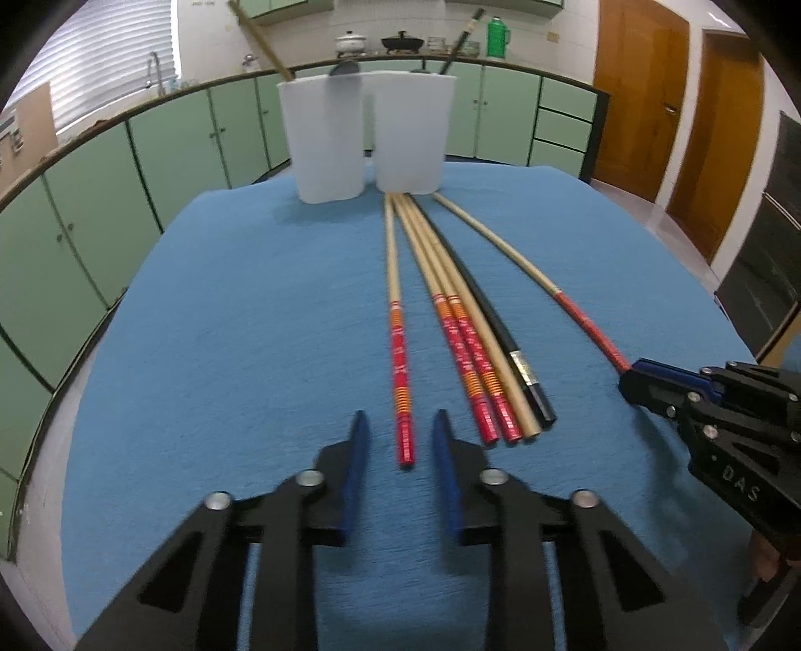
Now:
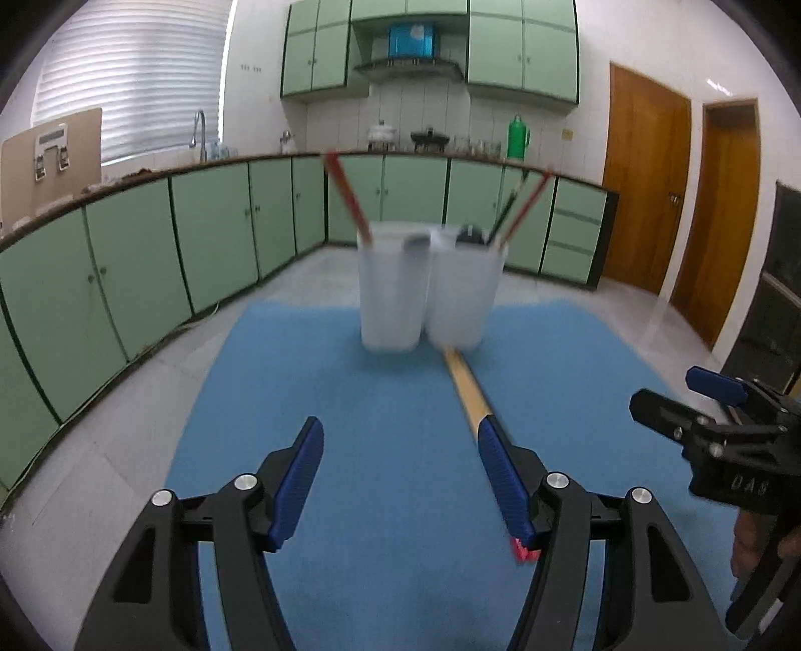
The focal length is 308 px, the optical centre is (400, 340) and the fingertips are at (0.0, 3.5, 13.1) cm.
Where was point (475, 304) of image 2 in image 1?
[421, 138]
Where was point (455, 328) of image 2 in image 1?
[402, 169]
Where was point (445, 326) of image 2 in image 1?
[391, 169]
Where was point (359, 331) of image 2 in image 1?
[297, 189]
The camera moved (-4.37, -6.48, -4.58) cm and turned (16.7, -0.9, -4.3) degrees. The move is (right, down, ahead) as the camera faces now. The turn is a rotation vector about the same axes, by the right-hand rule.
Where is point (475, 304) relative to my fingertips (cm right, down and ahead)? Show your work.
In image 1: (421, 138)
Lens distortion: too large to triangulate
Depth: about 31.5 cm
Right of the camera: about 7.9 cm
Down from the camera: about -3.9 cm
From the fingertips = (right, down, depth) - fingertips = (7.9, -3.9, 31.5) - (0.0, 3.5, 13.1) = (7.9, -7.4, 18.4) cm
Between the fingers? no
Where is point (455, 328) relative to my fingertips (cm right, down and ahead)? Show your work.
In image 1: (402, 169)
Lens distortion: too large to triangulate
Depth: about 33.2 cm
Right of the camera = (x - centre x) * depth / focal length = (455 - 400) * 33.2 / 308 = 5.9 cm
Down from the camera = (y - centre y) * depth / focal length = (328 - 340) * 33.2 / 308 = -1.3 cm
From the fingertips = (right, down, depth) - fingertips = (5.9, -1.3, 33.2) - (0.0, 3.5, 13.1) = (5.9, -4.8, 20.1) cm
Between the fingers? no
